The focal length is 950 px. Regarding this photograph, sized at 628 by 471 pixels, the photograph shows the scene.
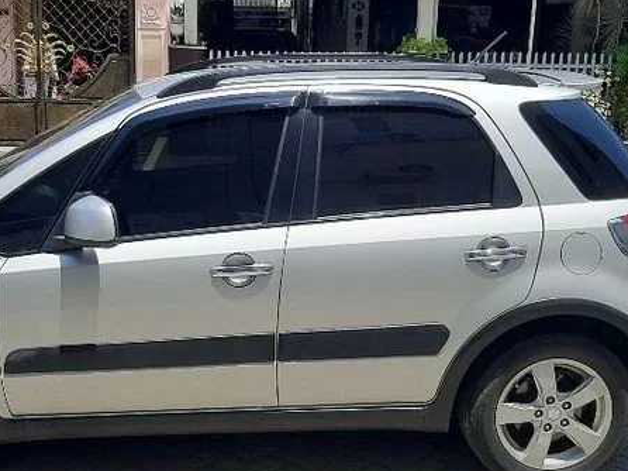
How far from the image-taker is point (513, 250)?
379cm

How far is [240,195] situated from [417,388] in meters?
1.05

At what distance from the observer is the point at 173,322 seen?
360 centimetres

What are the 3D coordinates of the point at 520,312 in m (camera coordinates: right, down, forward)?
(0.80, 0.30, 3.81)

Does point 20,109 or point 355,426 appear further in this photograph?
point 20,109

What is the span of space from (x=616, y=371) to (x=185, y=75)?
2.18 m

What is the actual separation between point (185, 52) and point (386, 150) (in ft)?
34.7

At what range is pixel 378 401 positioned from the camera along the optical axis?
3.86m

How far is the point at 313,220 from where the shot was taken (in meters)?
3.72

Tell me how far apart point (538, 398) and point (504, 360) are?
23 cm

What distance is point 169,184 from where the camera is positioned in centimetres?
372

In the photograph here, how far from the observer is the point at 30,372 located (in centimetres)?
358

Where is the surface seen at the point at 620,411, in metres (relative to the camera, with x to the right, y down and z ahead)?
(1.23, 0.71, 3.97)

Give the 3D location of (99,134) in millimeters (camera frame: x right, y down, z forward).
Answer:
(-859, -403, 3729)

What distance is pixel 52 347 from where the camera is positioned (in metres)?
3.56

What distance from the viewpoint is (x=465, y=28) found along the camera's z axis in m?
19.7

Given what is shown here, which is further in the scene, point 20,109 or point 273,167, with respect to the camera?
point 20,109

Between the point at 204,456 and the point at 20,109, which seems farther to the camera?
the point at 20,109

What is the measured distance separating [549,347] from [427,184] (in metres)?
0.81

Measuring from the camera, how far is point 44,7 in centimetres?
1343

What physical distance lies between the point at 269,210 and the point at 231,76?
63 centimetres
